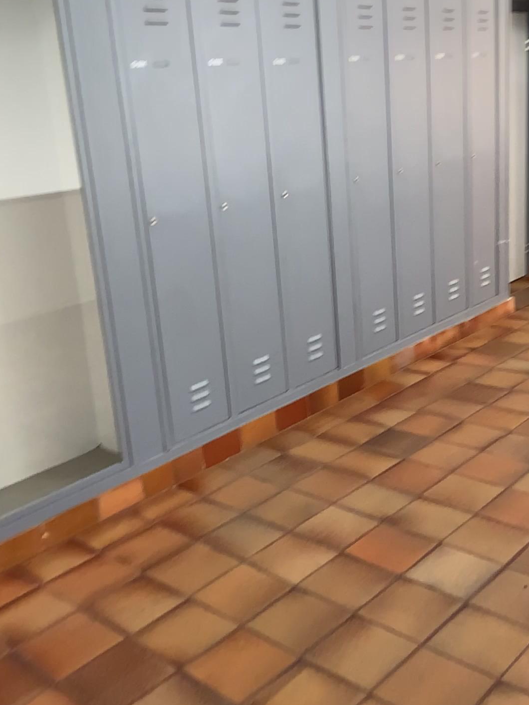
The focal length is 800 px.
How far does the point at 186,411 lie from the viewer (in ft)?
11.8

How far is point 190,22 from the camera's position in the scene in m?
3.26

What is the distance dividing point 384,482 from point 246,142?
164 centimetres

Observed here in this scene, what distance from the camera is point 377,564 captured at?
283 cm

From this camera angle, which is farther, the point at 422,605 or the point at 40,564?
the point at 40,564

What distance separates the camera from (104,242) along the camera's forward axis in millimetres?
3137

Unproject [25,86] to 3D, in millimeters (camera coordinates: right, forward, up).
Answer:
(-950, 3139, 1060)

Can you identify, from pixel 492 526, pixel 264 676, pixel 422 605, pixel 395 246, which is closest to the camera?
pixel 264 676

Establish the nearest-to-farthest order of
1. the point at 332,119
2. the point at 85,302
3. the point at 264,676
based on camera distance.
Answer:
1. the point at 264,676
2. the point at 85,302
3. the point at 332,119

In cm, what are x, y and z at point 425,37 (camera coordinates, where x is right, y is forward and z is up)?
(94, 456, 184)

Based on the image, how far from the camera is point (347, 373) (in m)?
4.46

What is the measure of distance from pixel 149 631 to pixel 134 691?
0.27 metres

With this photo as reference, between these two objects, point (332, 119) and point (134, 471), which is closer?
point (134, 471)

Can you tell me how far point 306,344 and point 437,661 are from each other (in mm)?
2047

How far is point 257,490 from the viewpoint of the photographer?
3.45 m

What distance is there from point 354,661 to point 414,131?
126 inches

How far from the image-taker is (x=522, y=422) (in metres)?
3.89

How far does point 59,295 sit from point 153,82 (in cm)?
99

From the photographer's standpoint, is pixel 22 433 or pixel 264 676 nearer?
pixel 264 676

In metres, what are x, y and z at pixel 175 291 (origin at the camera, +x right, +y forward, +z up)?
(-0.38, 3.43, 0.26)

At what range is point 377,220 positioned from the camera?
175 inches

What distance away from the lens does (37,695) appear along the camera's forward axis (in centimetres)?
234

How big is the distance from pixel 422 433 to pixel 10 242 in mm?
2081
